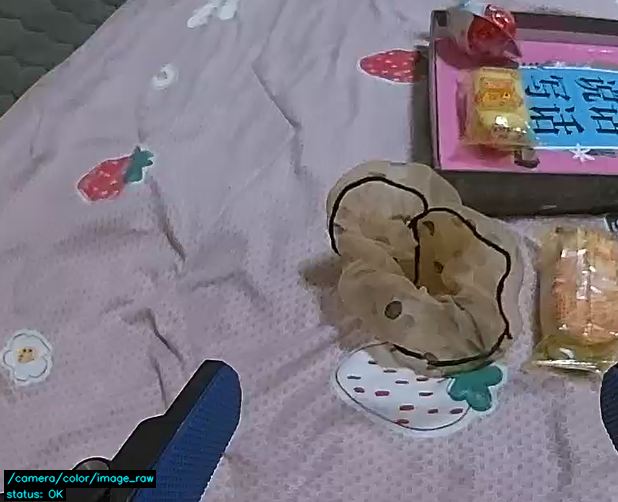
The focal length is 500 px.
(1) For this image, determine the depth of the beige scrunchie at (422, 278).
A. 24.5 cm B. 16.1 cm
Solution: A. 24.5 cm
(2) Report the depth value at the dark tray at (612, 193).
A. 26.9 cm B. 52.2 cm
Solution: A. 26.9 cm
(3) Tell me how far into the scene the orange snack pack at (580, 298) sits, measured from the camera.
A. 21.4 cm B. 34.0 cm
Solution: A. 21.4 cm
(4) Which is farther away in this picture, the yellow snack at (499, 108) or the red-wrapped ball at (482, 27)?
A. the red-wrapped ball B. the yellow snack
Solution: A. the red-wrapped ball
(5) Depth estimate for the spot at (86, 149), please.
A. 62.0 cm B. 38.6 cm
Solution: B. 38.6 cm
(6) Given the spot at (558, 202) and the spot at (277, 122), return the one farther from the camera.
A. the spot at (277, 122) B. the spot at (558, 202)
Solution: A. the spot at (277, 122)
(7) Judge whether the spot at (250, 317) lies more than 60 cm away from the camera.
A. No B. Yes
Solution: A. No
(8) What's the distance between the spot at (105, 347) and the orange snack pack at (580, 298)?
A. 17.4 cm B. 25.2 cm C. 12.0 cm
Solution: B. 25.2 cm
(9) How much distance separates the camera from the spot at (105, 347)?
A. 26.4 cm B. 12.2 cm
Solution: A. 26.4 cm
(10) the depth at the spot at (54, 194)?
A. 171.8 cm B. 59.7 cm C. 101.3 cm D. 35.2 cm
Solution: D. 35.2 cm
